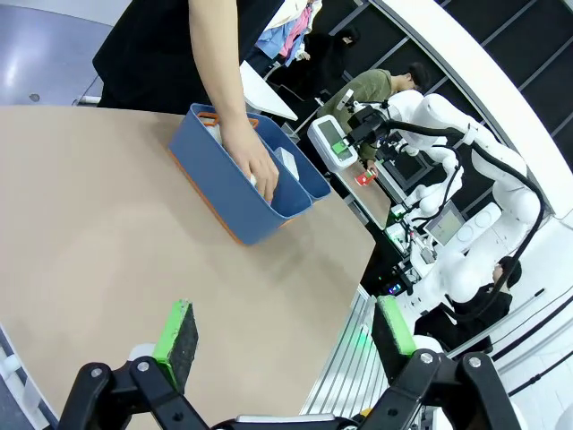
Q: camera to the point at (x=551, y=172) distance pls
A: approximately 3.149 m
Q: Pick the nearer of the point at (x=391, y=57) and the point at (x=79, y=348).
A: the point at (x=79, y=348)
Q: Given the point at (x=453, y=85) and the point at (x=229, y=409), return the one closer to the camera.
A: the point at (x=229, y=409)
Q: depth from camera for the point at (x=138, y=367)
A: approximately 0.090 m
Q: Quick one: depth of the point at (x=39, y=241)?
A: approximately 0.278 m
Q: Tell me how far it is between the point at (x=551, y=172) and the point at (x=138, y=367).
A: approximately 4.676 m
